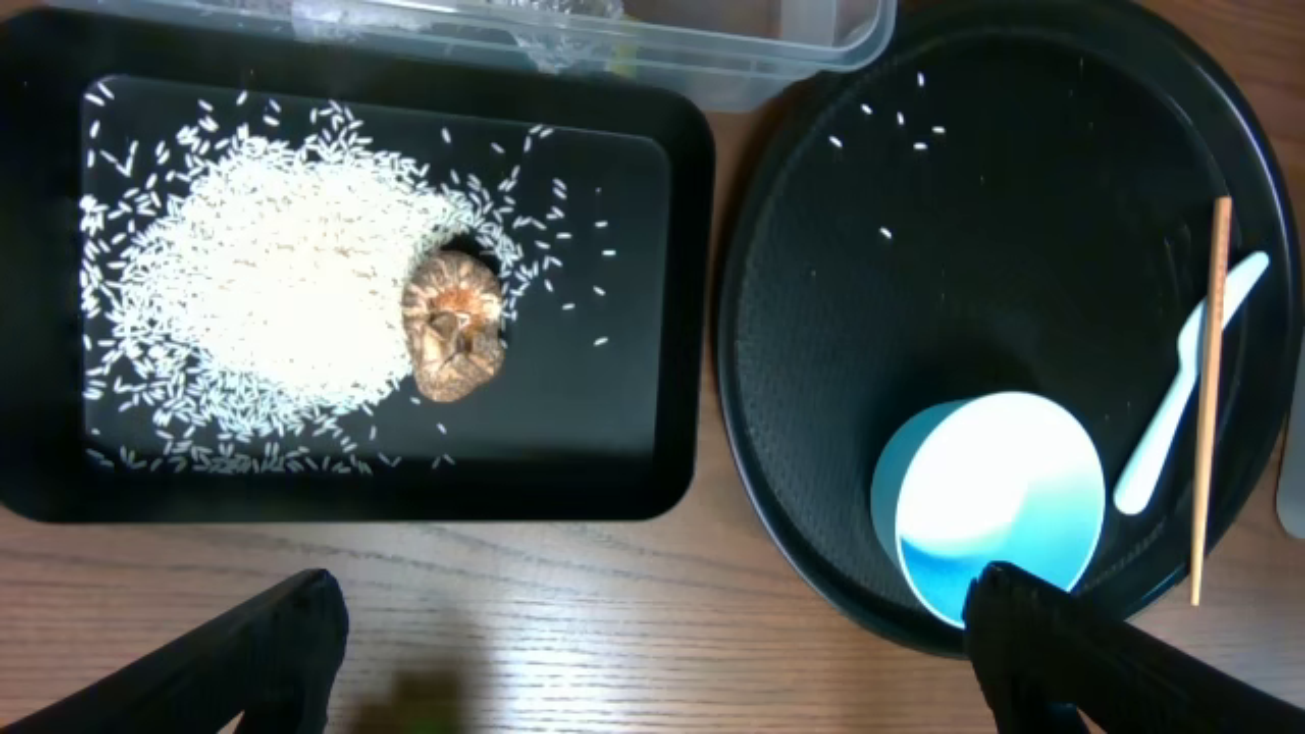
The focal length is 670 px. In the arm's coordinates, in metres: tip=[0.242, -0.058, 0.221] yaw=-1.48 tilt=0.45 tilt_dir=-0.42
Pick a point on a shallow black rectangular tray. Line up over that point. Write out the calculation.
Shallow black rectangular tray: at (573, 437)
Where the gripper would land: (544, 405)
Offset right in the picture ≈ 0.014 m
Offset up in the picture ≈ -0.015 m
Picture right, in the arm's axes = (cos(yaw), sin(yaw)) = (cos(-1.48), sin(-1.48)) = (0.091, -0.996)
Picture up, in the arm's axes = (-sin(yaw), cos(yaw)) = (0.996, 0.091)
Move = offset right × picture right + offset up × picture up = 0.014 × (0.091, -0.996) + (-0.015) × (0.996, 0.091) = (-0.014, -0.015) m
Goal = tip + move = (0.242, -0.058) + (-0.014, -0.015) = (0.228, -0.073) m
Distance to move = √((-0.014)² + (-0.015)²) = 0.021 m
Lined up already (within 0.02 m)? 0.021 ≥ 0.02, so no
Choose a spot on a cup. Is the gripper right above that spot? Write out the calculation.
Cup: at (989, 482)
Where the gripper would land: (544, 405)
Offset right in the picture ≈ 0.239 m
Offset up in the picture ≈ -0.045 m
Picture right, in the arm's axes = (cos(yaw), sin(yaw)) = (cos(-1.48), sin(-1.48)) = (0.091, -0.996)
Picture up, in the arm's axes = (-sin(yaw), cos(yaw)) = (0.996, 0.091)
Move = offset right × picture right + offset up × picture up = 0.239 × (0.091, -0.996) + (-0.045) × (0.996, 0.091) = (-0.023, -0.242) m
Goal = tip + move = (0.242, -0.058) + (-0.023, -0.242) = (0.219, -0.300) m
Distance to move = √((-0.023)² + (-0.242)²) = 0.243 m
Lined up (within 0.02 m)? 0.243 ≥ 0.02, so no
